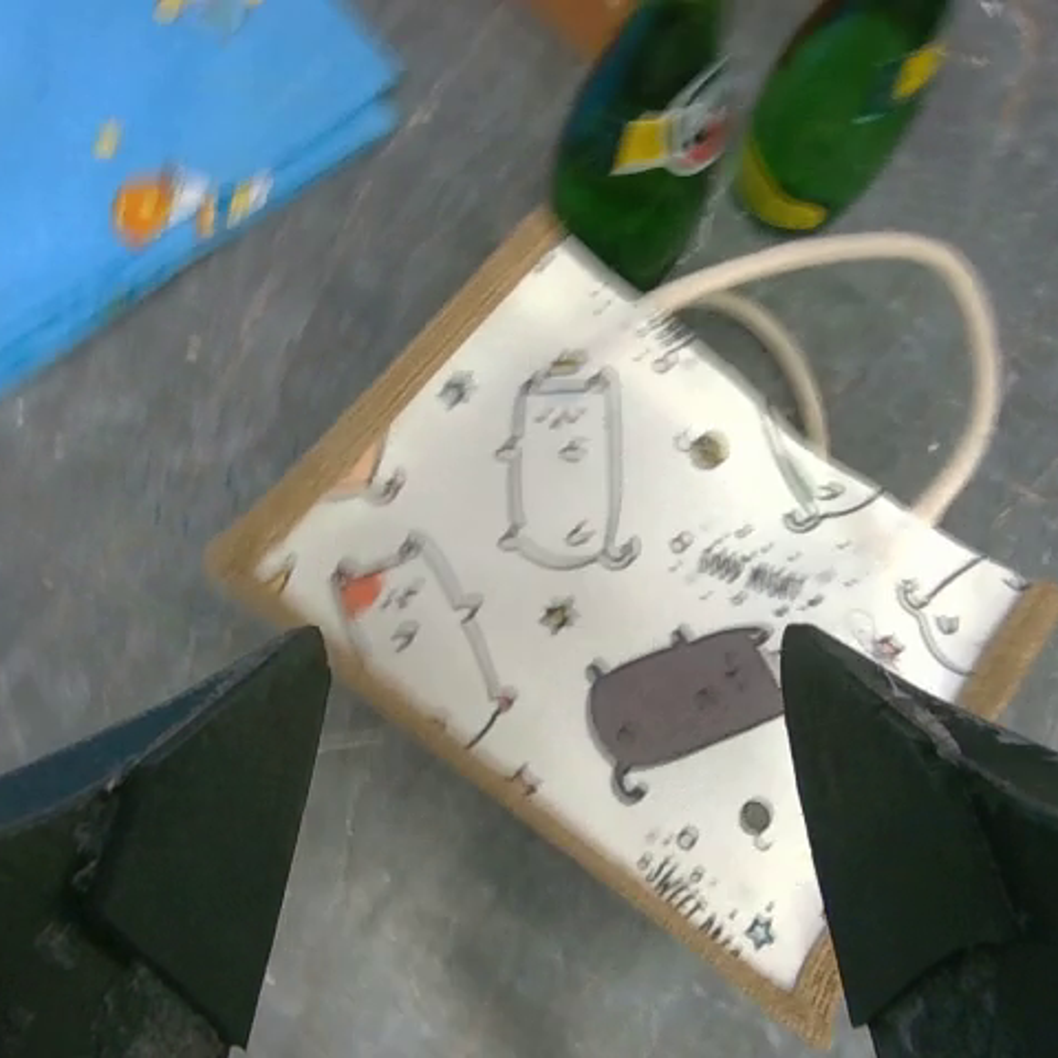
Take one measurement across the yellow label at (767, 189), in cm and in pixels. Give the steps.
Real size ≈ 4.6 cm
Endpoints: (741, 165), (810, 230)
Size in pixels = √((810 − 741)² + (230 − 165)²) = 95 px
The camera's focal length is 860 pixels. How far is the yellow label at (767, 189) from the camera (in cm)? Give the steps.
Depth = focal length × real size / size in pixels = 860 × 4.6 / 95 = 41.6 cm
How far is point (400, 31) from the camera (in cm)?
44.4
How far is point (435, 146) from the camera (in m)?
0.431
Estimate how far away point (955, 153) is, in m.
0.461
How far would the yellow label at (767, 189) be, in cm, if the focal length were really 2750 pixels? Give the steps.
Depth = focal length × real size / size in pixels = 2750 × 4.6 / 95 = 133.2 cm
